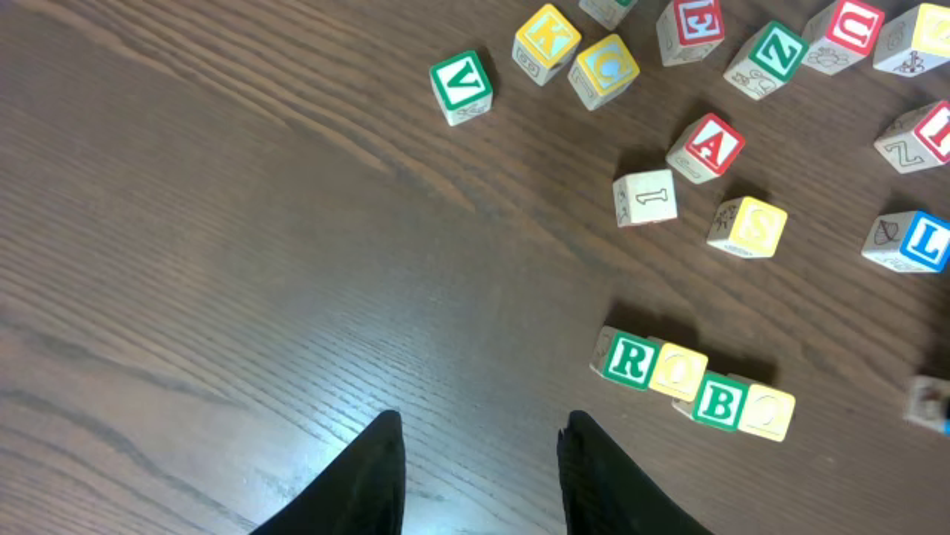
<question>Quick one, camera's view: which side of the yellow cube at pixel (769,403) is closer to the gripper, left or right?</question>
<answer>left</answer>
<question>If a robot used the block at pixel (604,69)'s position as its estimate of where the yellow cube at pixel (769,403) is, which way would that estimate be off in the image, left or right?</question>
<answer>left</answer>
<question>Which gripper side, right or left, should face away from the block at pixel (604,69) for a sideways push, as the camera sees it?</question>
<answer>left</answer>
